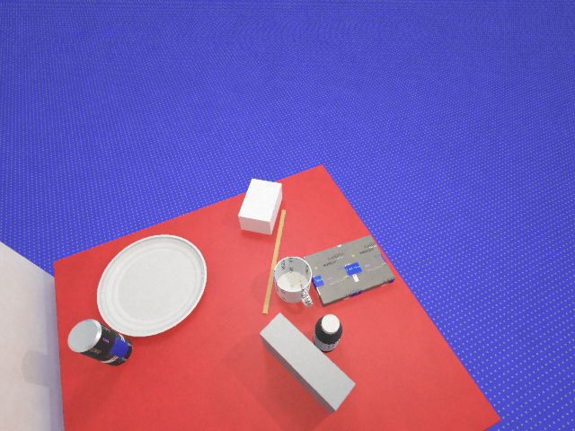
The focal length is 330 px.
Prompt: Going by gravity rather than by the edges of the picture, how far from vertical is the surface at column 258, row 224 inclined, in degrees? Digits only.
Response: 1

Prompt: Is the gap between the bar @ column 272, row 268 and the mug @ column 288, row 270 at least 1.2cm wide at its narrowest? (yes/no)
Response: No

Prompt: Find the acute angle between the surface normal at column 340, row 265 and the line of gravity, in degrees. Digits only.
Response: 0

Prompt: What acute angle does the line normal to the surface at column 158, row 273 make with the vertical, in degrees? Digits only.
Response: 0

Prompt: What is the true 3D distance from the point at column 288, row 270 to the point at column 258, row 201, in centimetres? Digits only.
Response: 17.7

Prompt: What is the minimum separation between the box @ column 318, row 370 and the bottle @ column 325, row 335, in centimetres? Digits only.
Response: 1.8

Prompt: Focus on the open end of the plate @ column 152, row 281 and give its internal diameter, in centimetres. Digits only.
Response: 22.2

